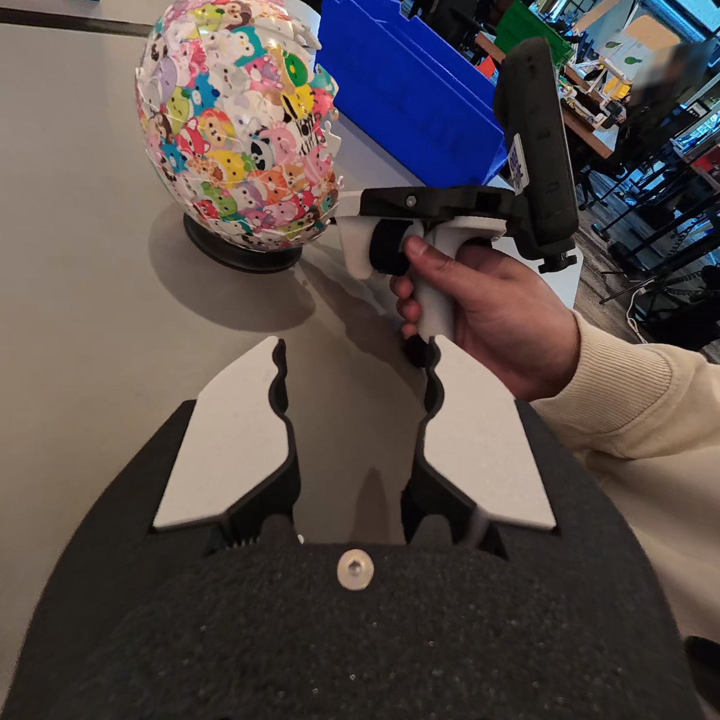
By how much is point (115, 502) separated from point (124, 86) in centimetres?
38.0

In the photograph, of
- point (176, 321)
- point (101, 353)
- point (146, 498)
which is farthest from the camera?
point (176, 321)

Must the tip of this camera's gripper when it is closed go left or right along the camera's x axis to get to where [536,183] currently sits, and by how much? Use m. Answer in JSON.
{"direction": "right", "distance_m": 0.108}

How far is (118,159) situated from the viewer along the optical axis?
0.230 m

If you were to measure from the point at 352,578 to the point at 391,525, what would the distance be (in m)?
0.149

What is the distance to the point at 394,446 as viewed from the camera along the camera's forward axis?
213 mm

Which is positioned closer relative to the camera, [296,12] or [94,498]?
[94,498]

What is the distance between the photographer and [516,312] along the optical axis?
18.7 centimetres

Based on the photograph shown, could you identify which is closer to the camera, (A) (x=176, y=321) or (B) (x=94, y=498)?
(B) (x=94, y=498)

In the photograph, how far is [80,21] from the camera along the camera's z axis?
287mm

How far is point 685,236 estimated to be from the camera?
10.608 feet

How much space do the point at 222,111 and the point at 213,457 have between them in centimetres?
15.5

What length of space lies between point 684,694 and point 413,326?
20.9 centimetres

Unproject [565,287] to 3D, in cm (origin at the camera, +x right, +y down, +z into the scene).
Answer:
(32.3, -11.3, 47.5)

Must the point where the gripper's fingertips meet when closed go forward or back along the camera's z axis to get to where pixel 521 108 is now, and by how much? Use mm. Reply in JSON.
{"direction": "forward", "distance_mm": 34}

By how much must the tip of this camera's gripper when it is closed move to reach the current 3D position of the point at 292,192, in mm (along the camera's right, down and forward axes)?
(-36, -82, 22)

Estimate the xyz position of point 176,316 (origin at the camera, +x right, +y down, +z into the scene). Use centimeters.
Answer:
(-11.6, -2.7, 19.1)

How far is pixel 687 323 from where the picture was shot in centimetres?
231.3

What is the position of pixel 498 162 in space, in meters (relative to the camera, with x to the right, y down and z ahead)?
(0.216, -0.308, 0.470)

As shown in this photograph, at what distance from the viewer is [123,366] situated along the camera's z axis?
16.5 cm

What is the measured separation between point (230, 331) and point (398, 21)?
611 millimetres

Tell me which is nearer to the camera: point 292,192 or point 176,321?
point 292,192

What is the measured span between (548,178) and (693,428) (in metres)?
0.193

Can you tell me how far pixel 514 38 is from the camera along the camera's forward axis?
1.216 metres

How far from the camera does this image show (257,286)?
0.229 metres

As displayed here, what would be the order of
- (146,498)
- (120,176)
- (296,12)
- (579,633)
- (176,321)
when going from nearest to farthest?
(579,633)
(146,498)
(176,321)
(120,176)
(296,12)

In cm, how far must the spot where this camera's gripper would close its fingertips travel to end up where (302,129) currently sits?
10.9
